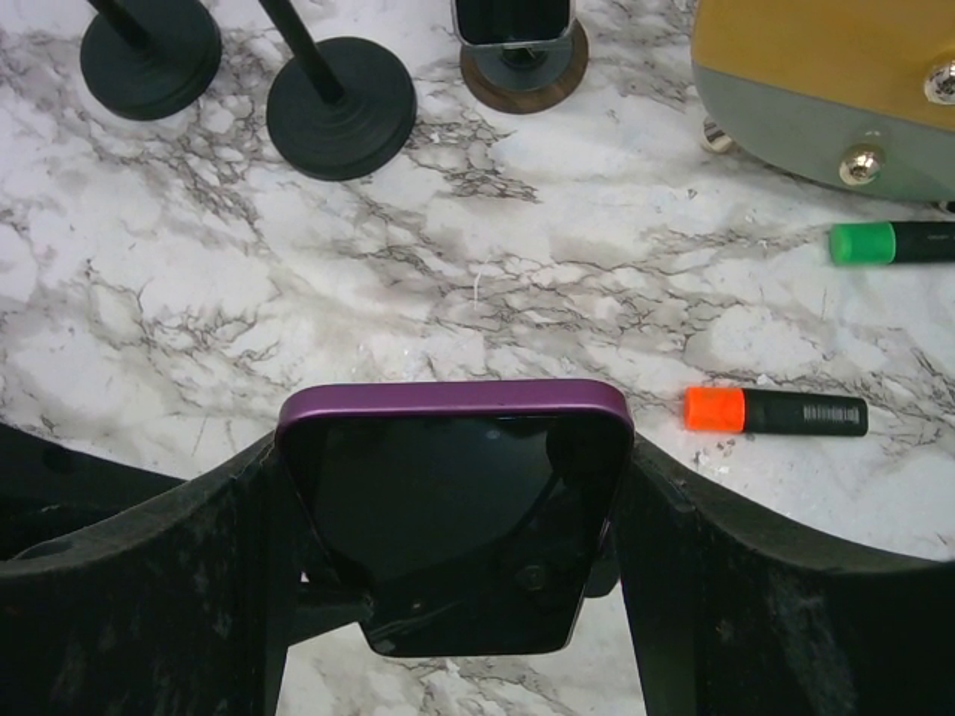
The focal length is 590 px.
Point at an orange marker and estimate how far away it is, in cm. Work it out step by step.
Location: (714, 409)
Edge pixels: (685, 407), (865, 416)
Size in the image = sqrt((865 - 685)**2 + (416 - 407)**2) = 180 px
Physical size ~ 10.6 cm
Depth = focal length * physical size / size in the image = 590 * 10.6 / 180 = 34.7 cm
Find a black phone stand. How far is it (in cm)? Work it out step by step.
Location: (151, 52)
Edge pixels: (81, 60), (220, 60)
Size in the image = 220 - 81 = 139 px
Physical size ~ 11.2 cm
Depth = focal length * physical size / size in the image = 590 * 11.2 / 139 = 47.5 cm
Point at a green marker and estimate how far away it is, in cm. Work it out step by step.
Location: (900, 242)
Edge pixels: (892, 223), (892, 263)
Size in the image = 263 - 223 = 40 px
Physical size ~ 2.5 cm
Depth = focal length * physical size / size in the image = 590 * 2.5 / 40 = 36.9 cm
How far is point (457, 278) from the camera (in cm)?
40.3
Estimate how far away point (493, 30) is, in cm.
36.1
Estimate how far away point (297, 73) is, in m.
0.427
